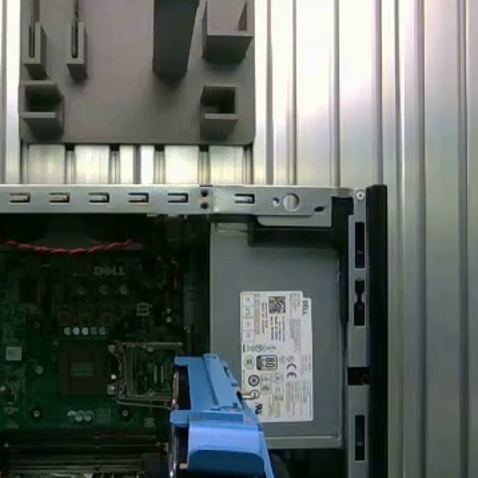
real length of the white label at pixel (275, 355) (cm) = 7.7
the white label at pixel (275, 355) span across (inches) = 1.7
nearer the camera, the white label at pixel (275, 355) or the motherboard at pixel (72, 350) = white label
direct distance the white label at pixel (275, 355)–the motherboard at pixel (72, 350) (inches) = 7.8
